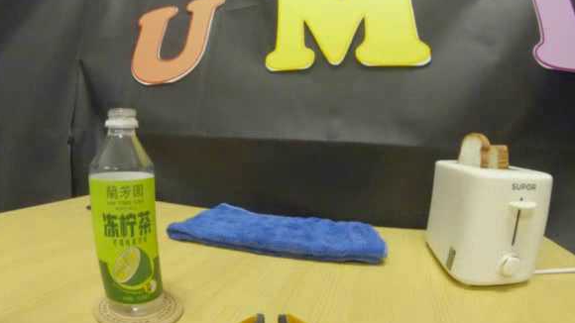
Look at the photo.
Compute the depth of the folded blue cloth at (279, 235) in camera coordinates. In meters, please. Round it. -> Approximately 0.48m.
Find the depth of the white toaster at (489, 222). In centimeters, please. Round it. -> Approximately 31cm.
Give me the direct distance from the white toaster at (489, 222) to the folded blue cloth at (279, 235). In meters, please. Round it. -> Approximately 0.31m.
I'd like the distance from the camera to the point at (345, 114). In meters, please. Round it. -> Approximately 0.61m.
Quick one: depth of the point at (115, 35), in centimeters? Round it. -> Approximately 86cm.
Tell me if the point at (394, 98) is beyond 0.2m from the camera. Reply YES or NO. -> YES.
